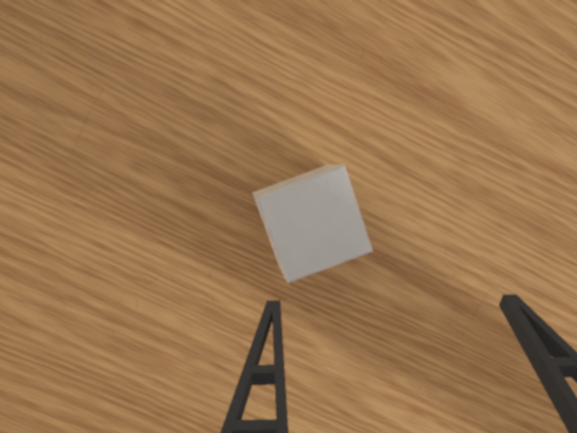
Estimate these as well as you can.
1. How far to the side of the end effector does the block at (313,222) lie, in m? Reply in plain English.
Just about 0.012 m left.
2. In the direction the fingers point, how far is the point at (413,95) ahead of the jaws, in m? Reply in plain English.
Around 0.146 m forward.
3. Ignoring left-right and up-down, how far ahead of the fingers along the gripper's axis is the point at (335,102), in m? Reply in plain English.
0.143 m from the fingertips.
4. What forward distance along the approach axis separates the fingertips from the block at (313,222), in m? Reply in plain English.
That'd be 0.078 m.
